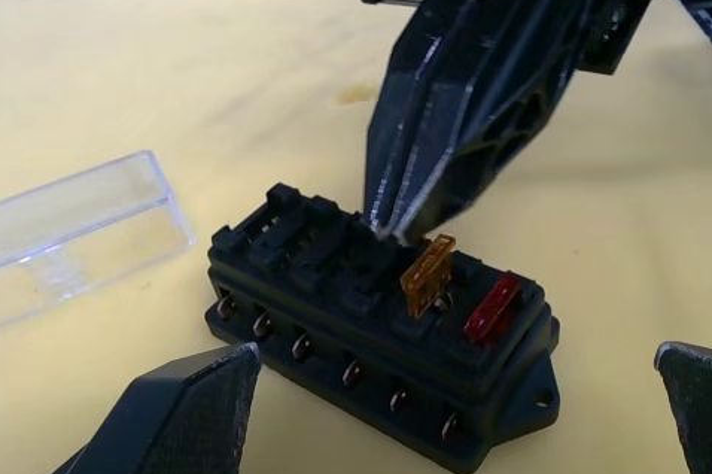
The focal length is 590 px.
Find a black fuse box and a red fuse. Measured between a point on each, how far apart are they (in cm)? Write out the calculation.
Black fuse box: at (304, 279), depth ≈ 15.1 cm
Red fuse: at (489, 315), depth ≈ 13.4 cm
Offset across the image ≈ 4.6 cm
Depth offset = 15.1 - 13.4 = 1.7 cm
Distance = sqrt(offset across the image^2 + depth offset^2) = sqrt(4.6^2 + 1.7^2) = 4.9 cm
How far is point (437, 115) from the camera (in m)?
0.10
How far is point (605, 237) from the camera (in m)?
0.19
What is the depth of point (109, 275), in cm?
20.1
